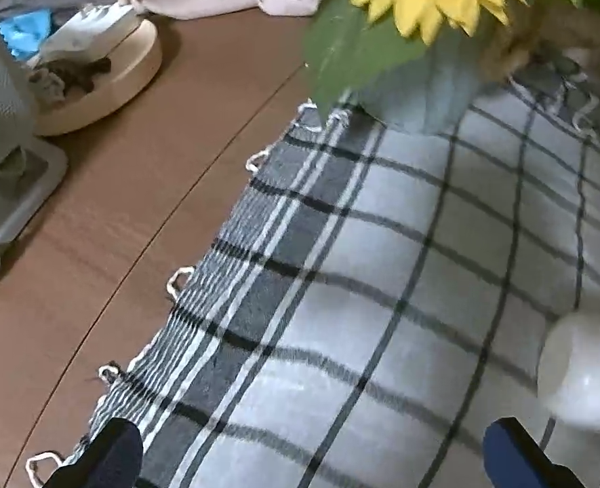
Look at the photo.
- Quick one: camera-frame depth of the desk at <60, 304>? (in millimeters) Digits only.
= 265
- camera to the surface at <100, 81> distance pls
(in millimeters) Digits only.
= 345
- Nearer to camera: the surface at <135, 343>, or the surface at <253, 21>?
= surface at <135, 343>
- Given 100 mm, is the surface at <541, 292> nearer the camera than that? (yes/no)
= no
